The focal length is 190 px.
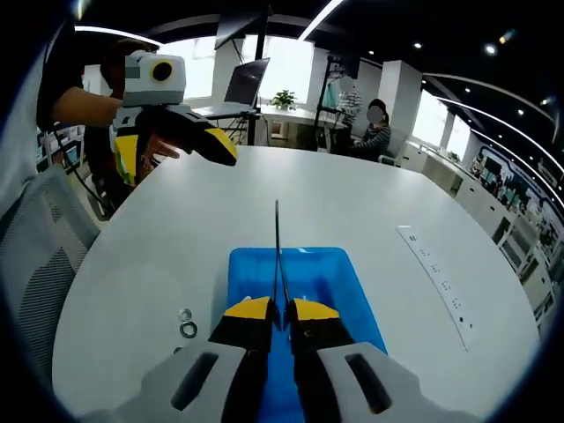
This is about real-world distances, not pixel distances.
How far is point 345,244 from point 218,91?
4.439 metres

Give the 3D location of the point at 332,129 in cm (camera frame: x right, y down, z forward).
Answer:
(59.7, -102.9, 202.3)

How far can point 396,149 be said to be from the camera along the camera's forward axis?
5.923 feet

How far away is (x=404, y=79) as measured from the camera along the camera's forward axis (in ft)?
7.922

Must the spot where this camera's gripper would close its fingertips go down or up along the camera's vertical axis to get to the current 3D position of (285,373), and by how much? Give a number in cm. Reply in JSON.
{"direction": "down", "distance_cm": 8.0}

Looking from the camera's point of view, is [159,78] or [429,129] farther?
[429,129]

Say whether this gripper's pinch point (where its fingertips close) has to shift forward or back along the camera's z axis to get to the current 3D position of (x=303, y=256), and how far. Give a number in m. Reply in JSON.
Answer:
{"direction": "forward", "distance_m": 0.066}

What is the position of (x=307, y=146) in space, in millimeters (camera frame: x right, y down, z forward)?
(361, -1034, 2658)

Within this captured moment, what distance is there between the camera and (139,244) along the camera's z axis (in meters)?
0.213

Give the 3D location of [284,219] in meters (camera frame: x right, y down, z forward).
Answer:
(0.002, 0.008, 0.310)

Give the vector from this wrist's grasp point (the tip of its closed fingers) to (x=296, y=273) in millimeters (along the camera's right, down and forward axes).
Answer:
(11, 4, 78)

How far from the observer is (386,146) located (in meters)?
1.710

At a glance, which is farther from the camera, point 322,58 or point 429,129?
point 429,129

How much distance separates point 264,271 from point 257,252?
1.09 inches

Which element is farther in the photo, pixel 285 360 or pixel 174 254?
pixel 174 254

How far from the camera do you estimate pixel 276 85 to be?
333.6 centimetres

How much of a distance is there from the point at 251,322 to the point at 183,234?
21.7 centimetres

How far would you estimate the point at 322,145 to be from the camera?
2181mm

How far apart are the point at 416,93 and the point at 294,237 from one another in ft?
14.831

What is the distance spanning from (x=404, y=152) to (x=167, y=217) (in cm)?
355.4

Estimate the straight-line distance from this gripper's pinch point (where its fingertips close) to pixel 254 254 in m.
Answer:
0.065

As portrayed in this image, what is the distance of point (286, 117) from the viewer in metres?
1.852

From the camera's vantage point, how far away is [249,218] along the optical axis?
0.301 metres

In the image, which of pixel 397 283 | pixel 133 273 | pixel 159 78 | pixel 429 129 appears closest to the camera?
pixel 159 78

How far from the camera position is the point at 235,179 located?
408 mm

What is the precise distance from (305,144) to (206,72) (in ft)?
9.747

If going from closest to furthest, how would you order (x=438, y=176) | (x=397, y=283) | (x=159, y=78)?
1. (x=159, y=78)
2. (x=397, y=283)
3. (x=438, y=176)
